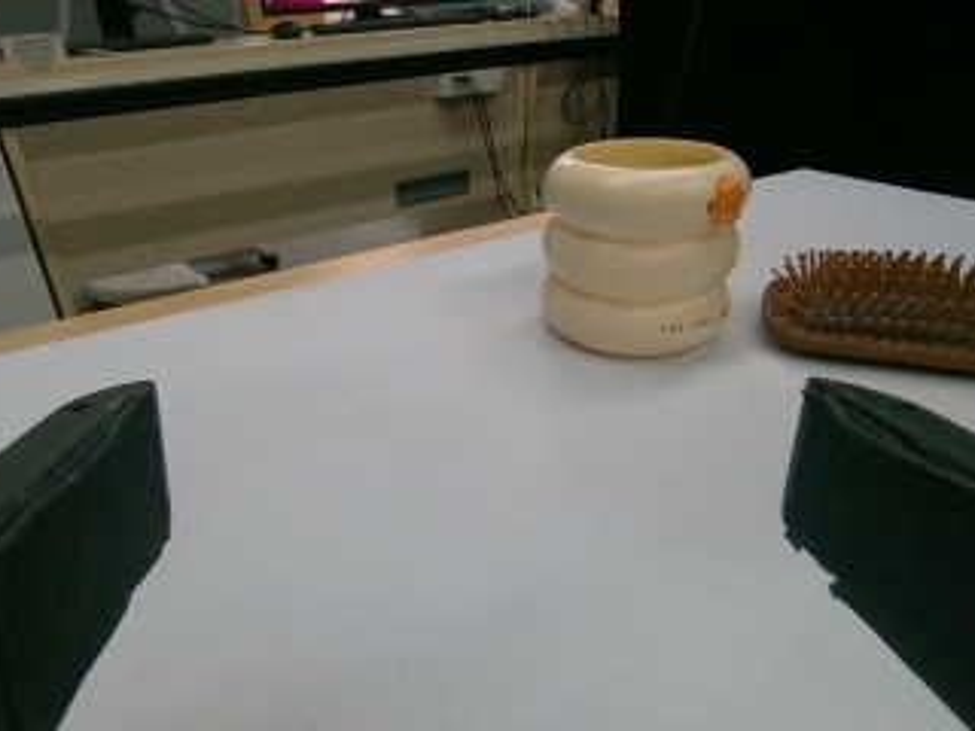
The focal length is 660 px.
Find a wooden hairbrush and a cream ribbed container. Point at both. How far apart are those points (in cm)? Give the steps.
Wooden hairbrush: pixel (906, 309), depth ≈ 33.2 cm
Cream ribbed container: pixel (647, 196), depth ≈ 31.1 cm
Gap across the image ≈ 14.9 cm
Depth gap = 33.2 − 31.1 = 2.1 cm
Straight-line distance = √(gap across the image² + depth gap²) = √(14.9² + 2.1²) = 15.0 cm
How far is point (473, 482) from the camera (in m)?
0.274
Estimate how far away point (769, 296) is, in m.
0.370
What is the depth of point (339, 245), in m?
1.642
